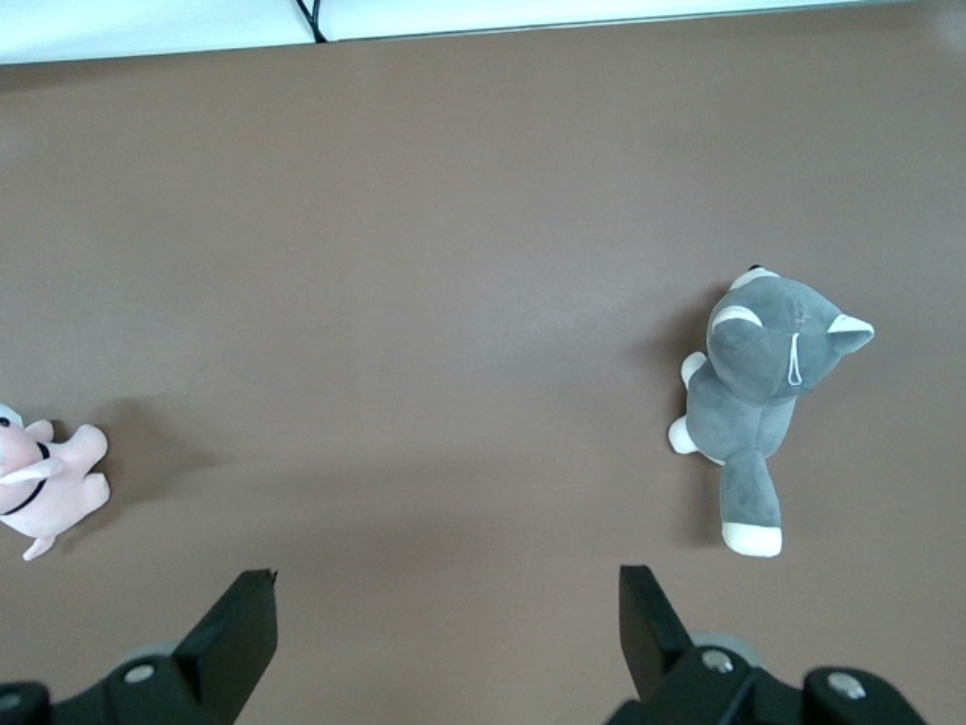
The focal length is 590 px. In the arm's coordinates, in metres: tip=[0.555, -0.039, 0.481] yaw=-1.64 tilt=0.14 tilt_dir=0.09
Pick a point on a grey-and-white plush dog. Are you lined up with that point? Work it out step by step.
Grey-and-white plush dog: at (779, 336)
Going straight down, the gripper lands at: (483, 428)
Error right in the image ≈ 0.258 m
Error up in the image ≈ 0.089 m
Image right, in the arm's axes = (cos(yaw), sin(yaw)) = (cos(-1.64), sin(-1.64)) = (-0.069, -0.998)
Image up, in the arm's axes = (-sin(yaw), cos(yaw)) = (0.998, -0.069)
Move = error right * image right + error up * image up = 0.258 * (-0.069, -0.998) + 0.089 * (0.998, -0.069) = (0.071, -0.264) m
Goal = tip + move = (0.555, -0.039) + (0.071, -0.264) = (0.626, -0.303) m
Distance to move = sqrt(0.071^2 + (-0.264)^2) = 0.273 m
Lined up (within 0.02 m)? 0.273 >= 0.02, so no
